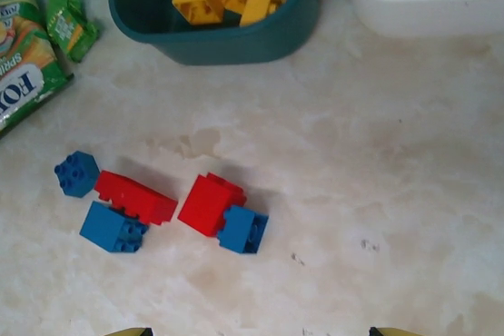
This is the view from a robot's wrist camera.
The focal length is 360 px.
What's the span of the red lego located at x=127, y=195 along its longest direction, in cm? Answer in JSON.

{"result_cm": 7.0}

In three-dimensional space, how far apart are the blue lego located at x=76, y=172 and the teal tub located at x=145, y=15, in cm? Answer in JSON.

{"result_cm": 15.1}

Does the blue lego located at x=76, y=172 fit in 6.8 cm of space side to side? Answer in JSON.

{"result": true}

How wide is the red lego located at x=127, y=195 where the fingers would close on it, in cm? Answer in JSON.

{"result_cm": 2.7}

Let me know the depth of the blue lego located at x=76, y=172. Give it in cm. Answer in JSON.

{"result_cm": 32.6}

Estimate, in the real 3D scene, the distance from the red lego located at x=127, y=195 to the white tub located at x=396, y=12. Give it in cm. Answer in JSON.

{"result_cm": 23.2}

